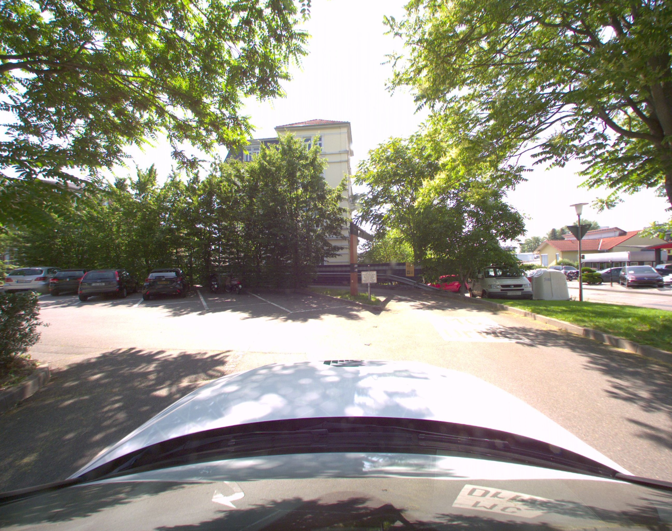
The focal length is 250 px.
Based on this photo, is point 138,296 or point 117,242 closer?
point 138,296

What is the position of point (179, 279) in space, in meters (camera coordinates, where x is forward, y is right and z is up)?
(12.37, -7.96, -0.75)

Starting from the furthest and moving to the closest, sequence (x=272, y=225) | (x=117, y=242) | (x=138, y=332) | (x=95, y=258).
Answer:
(x=95, y=258) > (x=117, y=242) > (x=272, y=225) > (x=138, y=332)

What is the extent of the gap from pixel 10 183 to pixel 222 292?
12024 mm

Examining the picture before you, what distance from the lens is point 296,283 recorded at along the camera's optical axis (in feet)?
48.2

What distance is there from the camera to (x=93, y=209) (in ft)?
15.7

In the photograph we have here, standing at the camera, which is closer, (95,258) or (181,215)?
(181,215)

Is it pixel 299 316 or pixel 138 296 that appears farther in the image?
pixel 138 296

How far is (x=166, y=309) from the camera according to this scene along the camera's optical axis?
955 cm

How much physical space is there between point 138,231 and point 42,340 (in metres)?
13.6

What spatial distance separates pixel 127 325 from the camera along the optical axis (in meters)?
7.22

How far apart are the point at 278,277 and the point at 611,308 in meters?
14.0

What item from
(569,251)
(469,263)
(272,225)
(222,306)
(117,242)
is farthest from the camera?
(569,251)

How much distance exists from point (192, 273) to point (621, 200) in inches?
853

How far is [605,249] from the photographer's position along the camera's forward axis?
43.7m

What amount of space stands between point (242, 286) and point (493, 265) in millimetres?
13023

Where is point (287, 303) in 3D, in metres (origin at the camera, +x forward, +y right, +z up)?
(10.41, -2.21, -1.62)

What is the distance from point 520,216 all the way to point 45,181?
16739 mm

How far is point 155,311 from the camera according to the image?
915 cm

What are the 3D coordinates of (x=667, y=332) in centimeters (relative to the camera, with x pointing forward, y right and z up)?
(450, 585, -121)

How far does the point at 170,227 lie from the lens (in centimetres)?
1476

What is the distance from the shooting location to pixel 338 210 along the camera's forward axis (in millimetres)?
14097

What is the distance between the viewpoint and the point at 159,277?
11884 mm
